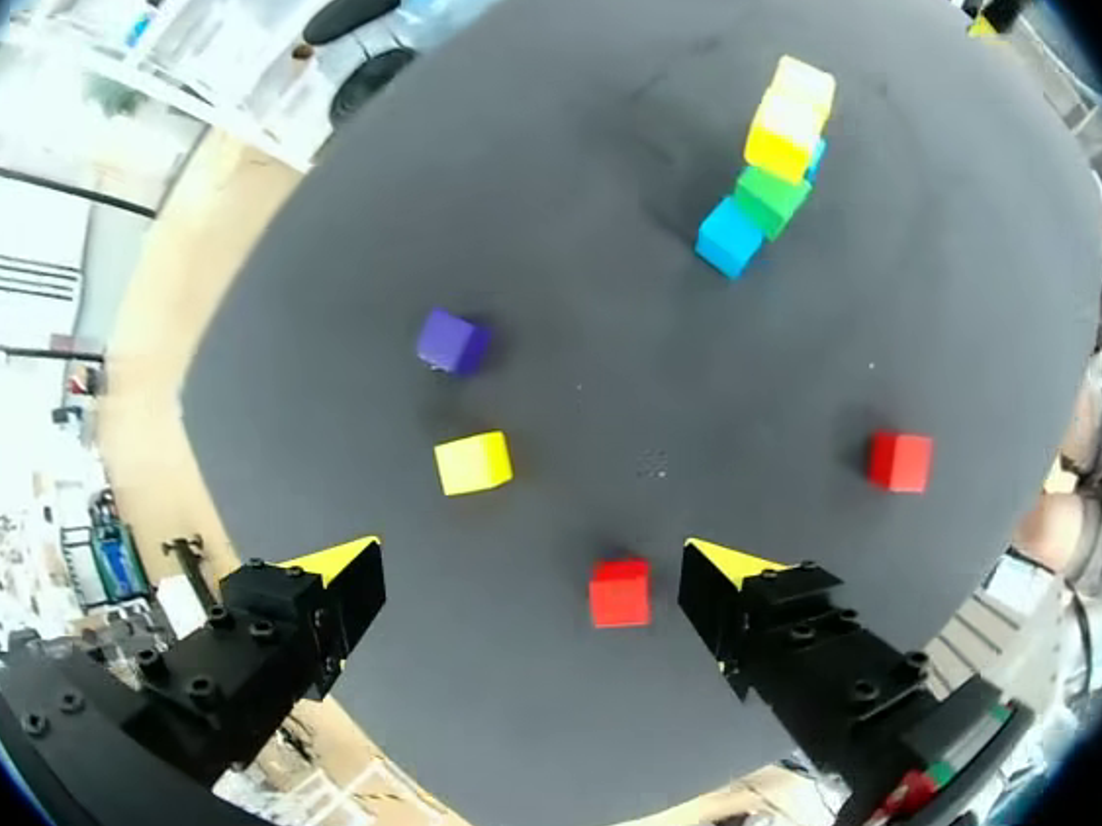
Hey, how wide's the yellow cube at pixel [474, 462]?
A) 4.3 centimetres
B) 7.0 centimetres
A) 4.3 centimetres
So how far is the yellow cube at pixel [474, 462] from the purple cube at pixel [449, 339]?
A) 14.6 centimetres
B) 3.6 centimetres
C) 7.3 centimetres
C) 7.3 centimetres
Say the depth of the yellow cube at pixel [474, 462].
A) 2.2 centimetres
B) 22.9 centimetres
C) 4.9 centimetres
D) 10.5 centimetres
B) 22.9 centimetres
